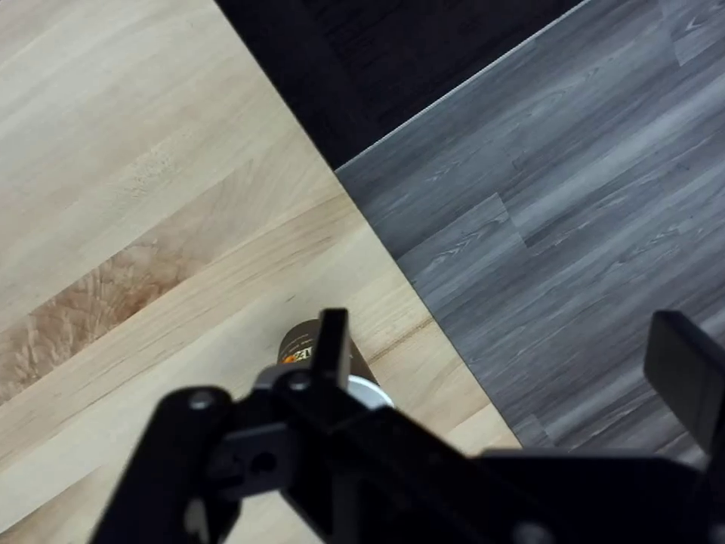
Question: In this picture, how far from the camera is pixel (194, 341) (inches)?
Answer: 16.9in or so.

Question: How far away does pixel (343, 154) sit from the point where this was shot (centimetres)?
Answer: Roughly 129.4cm from the viewpoint.

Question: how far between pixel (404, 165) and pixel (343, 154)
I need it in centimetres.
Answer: Best guess: 14.8cm.

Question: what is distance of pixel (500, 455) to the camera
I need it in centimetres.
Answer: 9.6cm.

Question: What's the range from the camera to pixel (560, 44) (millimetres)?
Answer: I'd say 1272mm.

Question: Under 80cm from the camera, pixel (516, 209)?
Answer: nope

